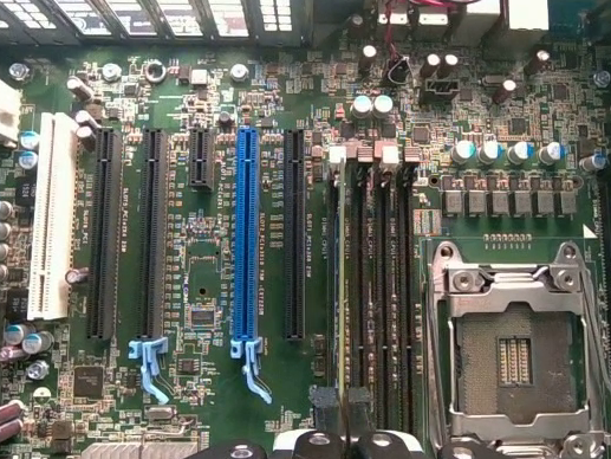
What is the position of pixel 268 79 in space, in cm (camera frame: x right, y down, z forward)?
(-1.7, -6.9, 21.5)

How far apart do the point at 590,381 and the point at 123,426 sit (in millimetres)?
202

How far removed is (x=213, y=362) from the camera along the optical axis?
202 mm

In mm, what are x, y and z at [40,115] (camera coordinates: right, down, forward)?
(-120, -52, 213)

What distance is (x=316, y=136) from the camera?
0.21 metres

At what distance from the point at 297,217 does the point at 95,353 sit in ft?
0.34

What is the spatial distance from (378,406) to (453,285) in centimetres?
6.1

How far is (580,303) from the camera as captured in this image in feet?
0.65

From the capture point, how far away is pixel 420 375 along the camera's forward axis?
19.9 centimetres

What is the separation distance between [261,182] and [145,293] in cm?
6.9

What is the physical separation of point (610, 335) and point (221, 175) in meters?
0.19

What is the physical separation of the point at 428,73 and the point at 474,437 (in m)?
0.16

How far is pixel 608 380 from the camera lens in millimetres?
198

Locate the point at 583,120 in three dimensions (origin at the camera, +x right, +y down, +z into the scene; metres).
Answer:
(0.131, -0.052, 0.214)

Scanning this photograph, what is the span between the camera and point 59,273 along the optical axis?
0.645 ft

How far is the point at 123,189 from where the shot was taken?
0.21 metres

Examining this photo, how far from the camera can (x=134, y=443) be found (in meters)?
0.19

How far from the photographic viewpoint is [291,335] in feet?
0.64
